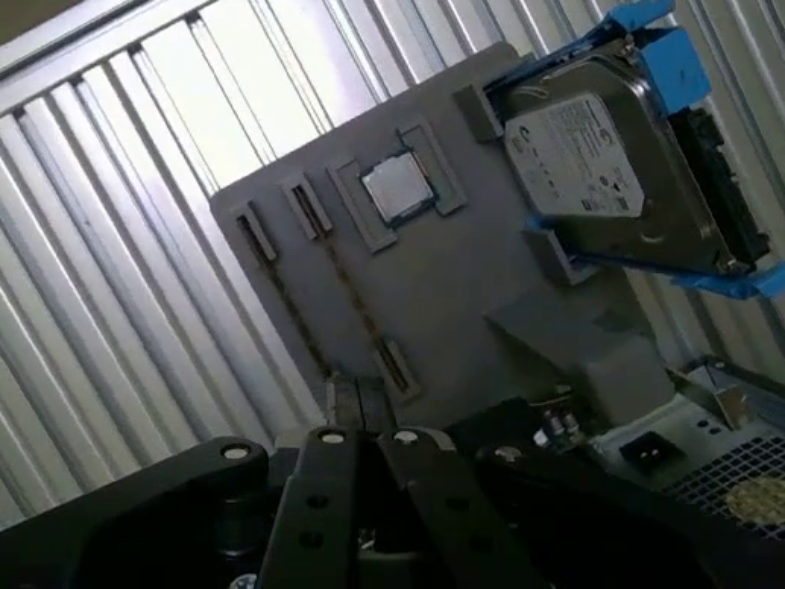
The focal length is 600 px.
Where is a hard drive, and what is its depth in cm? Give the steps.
Pixel: (600, 170)
Opposite edges: (574, 50), (667, 267)
Span in the image = sqrt((667 - 574)^2 + (267 - 50)^2) = 236 px
Real span ≈ 10.1 cm
Depth = focal length * real span / span in the image = 600 * 10.1 / 236 = 25.7 cm
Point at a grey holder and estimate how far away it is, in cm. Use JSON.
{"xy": [435, 301], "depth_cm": 36.3}
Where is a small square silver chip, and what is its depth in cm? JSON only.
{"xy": [398, 187], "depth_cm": 34.6}
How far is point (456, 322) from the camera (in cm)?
36.5
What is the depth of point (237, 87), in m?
0.360
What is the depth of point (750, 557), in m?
0.076
